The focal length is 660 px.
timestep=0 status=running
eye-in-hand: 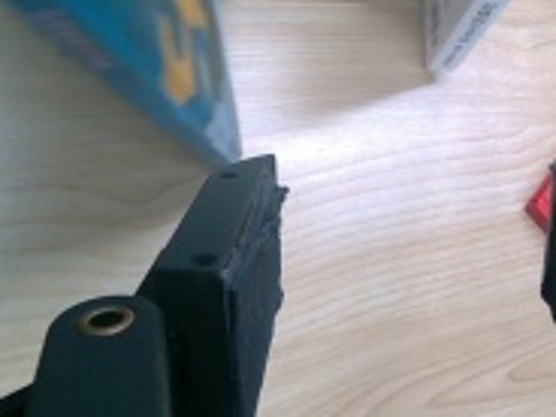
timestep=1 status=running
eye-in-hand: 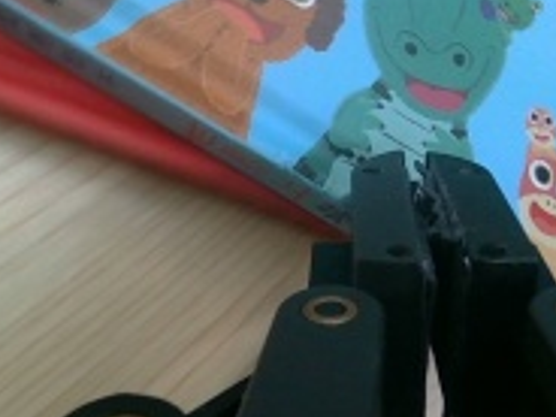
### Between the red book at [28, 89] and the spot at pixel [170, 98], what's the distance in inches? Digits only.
0.8

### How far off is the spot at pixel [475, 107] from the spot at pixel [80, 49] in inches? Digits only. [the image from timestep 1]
2.8

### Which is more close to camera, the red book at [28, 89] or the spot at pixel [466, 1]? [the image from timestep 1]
red book at [28, 89]

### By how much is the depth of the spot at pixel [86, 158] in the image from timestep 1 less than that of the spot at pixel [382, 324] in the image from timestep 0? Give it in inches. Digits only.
7.9

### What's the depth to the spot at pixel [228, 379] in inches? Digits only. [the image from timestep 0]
3.1

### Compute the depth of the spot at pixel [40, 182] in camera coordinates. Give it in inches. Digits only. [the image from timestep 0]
10.9

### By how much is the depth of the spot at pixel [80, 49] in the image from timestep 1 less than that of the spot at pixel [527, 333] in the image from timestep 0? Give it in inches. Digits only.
9.3

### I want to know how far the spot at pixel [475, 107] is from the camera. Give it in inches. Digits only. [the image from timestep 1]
4.9

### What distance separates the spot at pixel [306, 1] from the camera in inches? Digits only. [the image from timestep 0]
13.1

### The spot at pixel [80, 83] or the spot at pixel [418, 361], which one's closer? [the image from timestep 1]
spot at pixel [418, 361]

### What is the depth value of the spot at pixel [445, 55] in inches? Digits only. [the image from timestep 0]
12.7

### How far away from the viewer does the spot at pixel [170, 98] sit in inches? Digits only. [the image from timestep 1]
4.2

